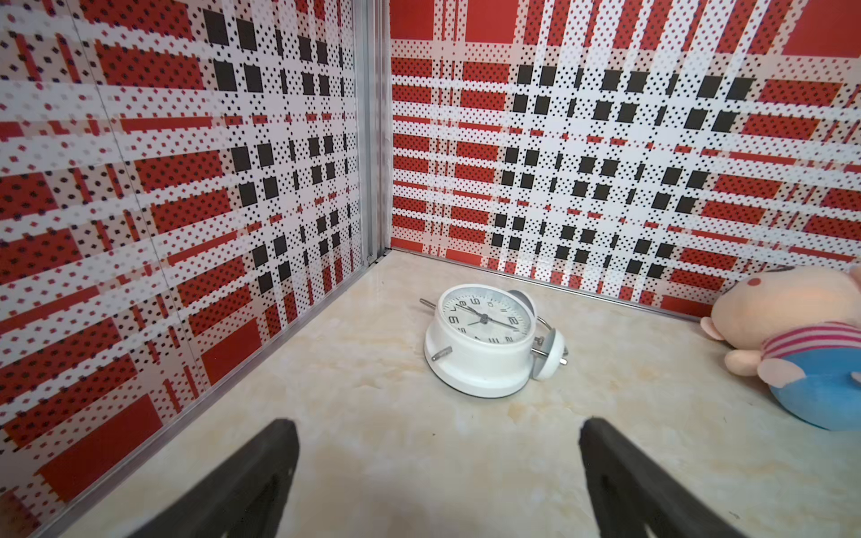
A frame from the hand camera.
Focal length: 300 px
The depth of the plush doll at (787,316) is 30.6 centimeters.
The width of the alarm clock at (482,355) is 13.1 centimeters.
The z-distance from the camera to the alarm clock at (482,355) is 26.5 centimeters.
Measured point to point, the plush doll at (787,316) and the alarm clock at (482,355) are 32.0 centimeters apart.
